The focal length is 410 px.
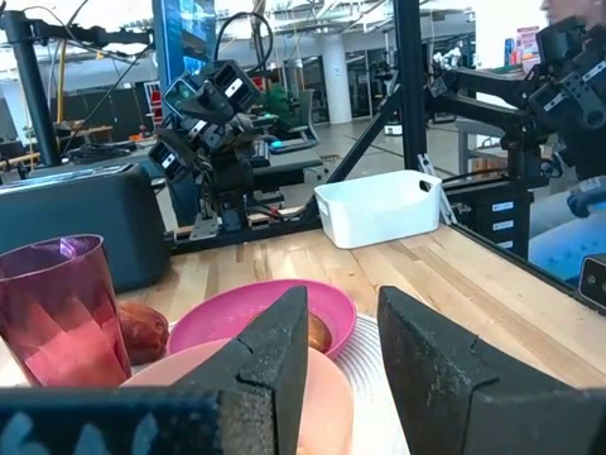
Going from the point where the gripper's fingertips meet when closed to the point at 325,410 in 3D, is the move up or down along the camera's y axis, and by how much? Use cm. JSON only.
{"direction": "down", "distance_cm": 10.6}

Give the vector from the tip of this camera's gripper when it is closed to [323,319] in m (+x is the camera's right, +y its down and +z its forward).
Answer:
(0.012, 0.080, 0.339)

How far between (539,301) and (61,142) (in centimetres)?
127.9

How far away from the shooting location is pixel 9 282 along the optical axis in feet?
0.883

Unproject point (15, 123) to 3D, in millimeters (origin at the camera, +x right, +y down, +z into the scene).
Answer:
(-3261, -1182, 4633)

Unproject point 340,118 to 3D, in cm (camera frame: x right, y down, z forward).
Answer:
(45.2, -132.1, 496.0)

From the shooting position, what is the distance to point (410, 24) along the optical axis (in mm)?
685

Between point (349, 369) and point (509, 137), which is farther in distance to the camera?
point (509, 137)

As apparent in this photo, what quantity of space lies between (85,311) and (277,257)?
399 mm

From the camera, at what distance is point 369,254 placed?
2.098 ft

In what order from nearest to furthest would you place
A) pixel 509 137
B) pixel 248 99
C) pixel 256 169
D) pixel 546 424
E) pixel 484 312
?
1. pixel 546 424
2. pixel 484 312
3. pixel 248 99
4. pixel 509 137
5. pixel 256 169

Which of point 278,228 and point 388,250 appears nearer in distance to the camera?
point 388,250

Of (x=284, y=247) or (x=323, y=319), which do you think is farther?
(x=284, y=247)

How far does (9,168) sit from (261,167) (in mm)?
4521

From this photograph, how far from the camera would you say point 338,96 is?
488.8 cm

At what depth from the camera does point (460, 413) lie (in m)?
0.061

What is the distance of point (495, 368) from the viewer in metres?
0.063

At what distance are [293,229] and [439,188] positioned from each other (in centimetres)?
27.8

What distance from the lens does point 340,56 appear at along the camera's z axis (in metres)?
4.765

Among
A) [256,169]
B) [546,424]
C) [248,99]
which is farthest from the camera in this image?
[256,169]

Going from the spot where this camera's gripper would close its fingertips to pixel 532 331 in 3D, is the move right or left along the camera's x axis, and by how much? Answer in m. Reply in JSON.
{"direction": "right", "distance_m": 0.210}

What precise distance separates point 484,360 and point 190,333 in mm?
427

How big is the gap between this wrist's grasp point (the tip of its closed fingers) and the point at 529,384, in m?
0.056

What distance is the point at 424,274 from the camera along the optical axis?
544 millimetres

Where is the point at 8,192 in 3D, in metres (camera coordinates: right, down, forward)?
(-0.397, -0.047, 0.548)

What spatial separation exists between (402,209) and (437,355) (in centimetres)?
61.4

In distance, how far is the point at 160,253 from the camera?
0.644 meters
